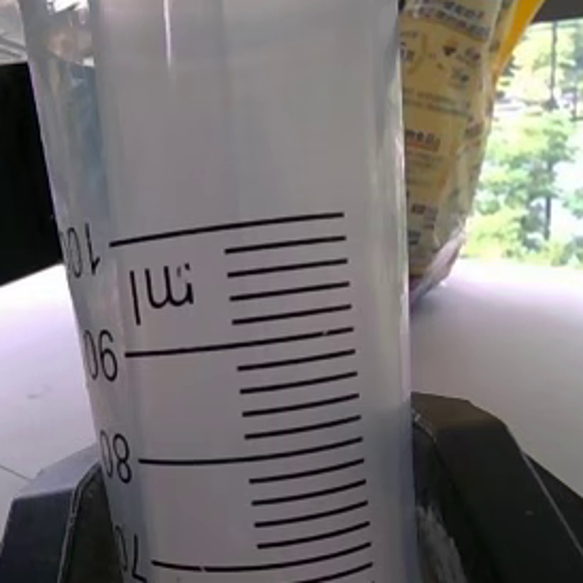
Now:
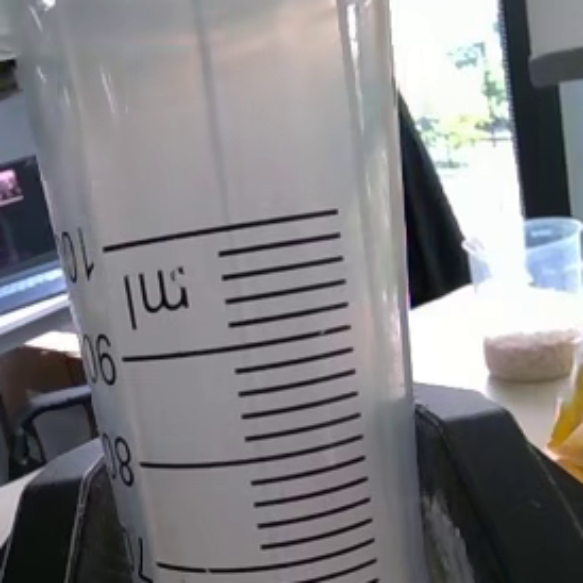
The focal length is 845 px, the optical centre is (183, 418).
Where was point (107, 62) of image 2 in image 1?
moved
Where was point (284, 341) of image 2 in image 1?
moved
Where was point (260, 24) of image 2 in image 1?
moved
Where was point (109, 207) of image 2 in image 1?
moved
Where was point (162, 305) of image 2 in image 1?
moved
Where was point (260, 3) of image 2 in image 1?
moved
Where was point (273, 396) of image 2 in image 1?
moved
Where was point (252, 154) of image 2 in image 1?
moved
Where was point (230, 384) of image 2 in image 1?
moved
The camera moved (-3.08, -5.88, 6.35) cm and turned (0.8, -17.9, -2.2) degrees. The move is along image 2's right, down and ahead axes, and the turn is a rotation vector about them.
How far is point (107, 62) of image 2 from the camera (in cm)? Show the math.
In image 1: it moved, so can't triangulate
Depth: about 7.0 cm
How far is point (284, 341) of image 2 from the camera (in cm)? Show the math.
In image 1: it moved, so can't triangulate
Depth: about 7.2 cm
